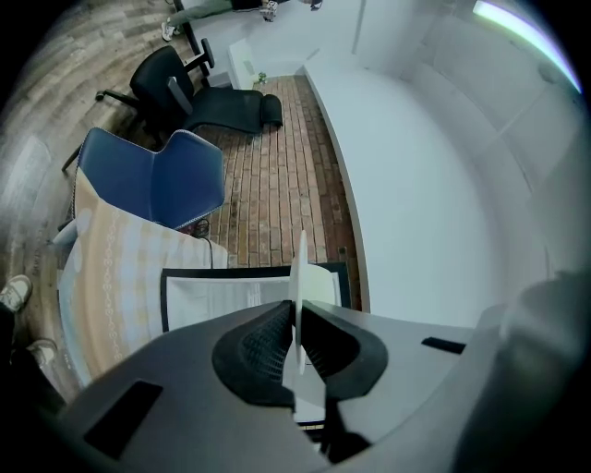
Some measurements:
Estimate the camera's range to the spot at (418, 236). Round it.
roughly 57 centimetres

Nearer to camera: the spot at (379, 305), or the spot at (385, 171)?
the spot at (379, 305)

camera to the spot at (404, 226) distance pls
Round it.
roughly 58 centimetres

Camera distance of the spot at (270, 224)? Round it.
roughly 74 centimetres

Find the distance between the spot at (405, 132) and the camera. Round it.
roughly 76 centimetres

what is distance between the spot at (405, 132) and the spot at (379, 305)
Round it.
roughly 122 centimetres

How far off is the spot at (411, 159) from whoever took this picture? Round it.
roughly 69 centimetres

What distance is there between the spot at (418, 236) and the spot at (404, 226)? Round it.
roughly 10 centimetres

